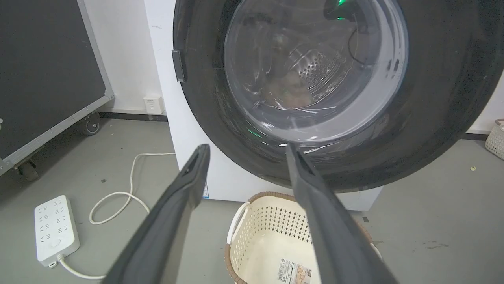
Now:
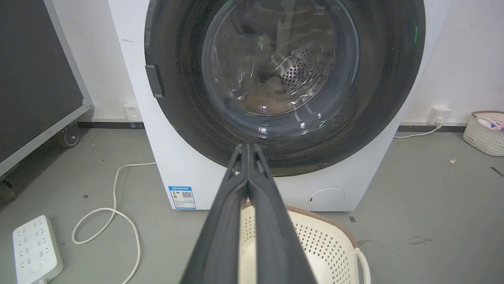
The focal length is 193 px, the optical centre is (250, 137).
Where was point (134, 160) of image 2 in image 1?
[150, 149]
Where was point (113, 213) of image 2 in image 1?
[129, 197]
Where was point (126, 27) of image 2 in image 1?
[157, 13]
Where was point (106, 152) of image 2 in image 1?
[125, 141]
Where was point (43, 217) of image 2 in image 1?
[63, 196]
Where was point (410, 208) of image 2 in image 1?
[426, 213]
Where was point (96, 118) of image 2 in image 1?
[116, 108]
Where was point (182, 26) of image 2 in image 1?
[210, 13]
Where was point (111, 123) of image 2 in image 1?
[130, 114]
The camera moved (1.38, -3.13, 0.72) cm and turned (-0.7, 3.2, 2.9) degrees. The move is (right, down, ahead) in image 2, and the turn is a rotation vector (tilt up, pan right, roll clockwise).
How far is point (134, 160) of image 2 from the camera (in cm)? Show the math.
Same point in image 1: (150, 149)
Lens distortion: small
Without the rotation = (150, 149) rotated by (0.7, -3.2, -2.9) degrees = (137, 152)
Parallax in y = 152 − 160 = -8 px, too small to triangulate
Estimated depth ≈ 89.6 cm
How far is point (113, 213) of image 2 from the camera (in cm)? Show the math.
Same point in image 1: (129, 197)
Lens distortion: small
Without the rotation = (129, 197) rotated by (0.7, -3.2, -2.9) degrees = (117, 203)
Parallax in y = 203 − 213 = -10 px
Pixels from centre = 203 − 137 = 66 px
Depth = (focal length × move down − pixels from centre × move ahead) / parallax = (193 × (-3.13) − 66 × 0.72) / (-10) = (-604.09 − 47.52) / (-10) = -651.61 / (-10) = 65.2 cm
